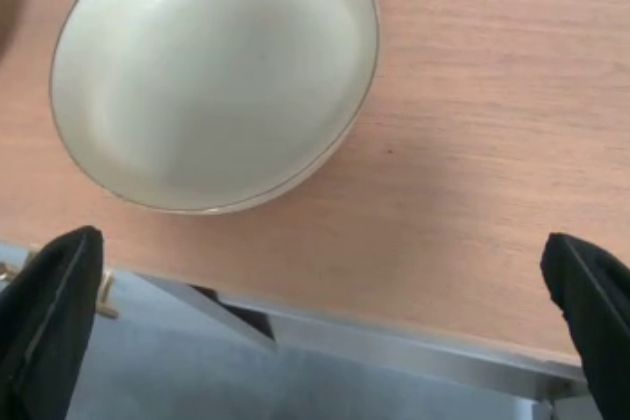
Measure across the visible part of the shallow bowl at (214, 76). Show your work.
Actual span: about 13.3 cm
Opposite edges: (51, 76), (373, 76)
Apparent span = 373 - 51 = 322 px
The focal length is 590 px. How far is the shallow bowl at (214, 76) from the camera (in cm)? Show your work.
Depth = focal length * actual span / apparent span = 590 * 13.3 / 322 = 24.4 cm
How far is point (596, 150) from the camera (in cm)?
20.3
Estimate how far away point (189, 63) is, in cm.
25.0
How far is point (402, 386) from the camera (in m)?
0.959
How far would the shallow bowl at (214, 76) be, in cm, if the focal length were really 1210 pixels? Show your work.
Depth = focal length * actual span / apparent span = 1210 * 13.3 / 322 = 50.0 cm
